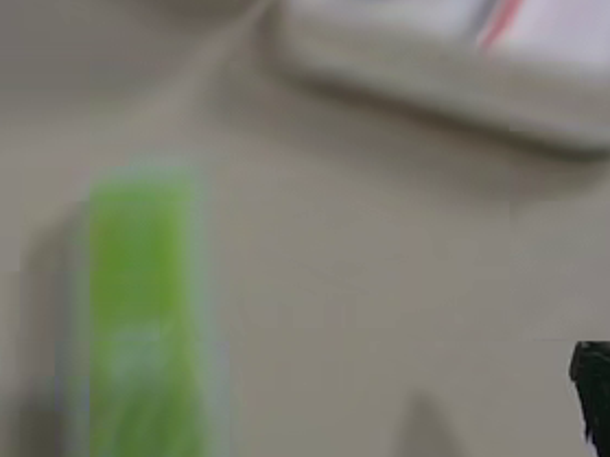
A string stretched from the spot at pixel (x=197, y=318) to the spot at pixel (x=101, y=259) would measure 21 millimeters.
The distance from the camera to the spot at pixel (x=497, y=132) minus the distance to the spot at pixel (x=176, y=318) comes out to 61 millimeters.
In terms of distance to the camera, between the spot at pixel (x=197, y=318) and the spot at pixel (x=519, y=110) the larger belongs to the spot at pixel (x=519, y=110).
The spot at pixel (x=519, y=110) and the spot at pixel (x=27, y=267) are 107 millimeters apart.
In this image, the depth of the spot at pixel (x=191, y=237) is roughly 149 millimeters.
